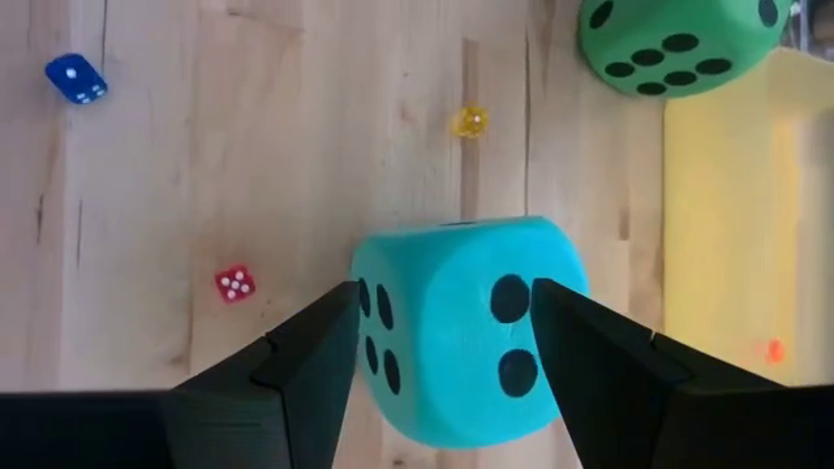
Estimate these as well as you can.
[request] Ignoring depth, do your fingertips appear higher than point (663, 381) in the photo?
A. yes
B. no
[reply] A
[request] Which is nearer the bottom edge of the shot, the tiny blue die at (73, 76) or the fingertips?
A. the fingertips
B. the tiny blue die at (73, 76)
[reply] A
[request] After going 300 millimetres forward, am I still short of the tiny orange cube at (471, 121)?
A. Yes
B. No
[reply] B
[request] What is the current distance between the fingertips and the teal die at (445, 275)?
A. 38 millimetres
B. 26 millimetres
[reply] A
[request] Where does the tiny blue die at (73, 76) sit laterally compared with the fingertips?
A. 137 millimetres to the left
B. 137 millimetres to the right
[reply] A
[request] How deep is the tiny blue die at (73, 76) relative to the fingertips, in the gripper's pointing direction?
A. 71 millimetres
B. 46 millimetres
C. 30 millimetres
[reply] A
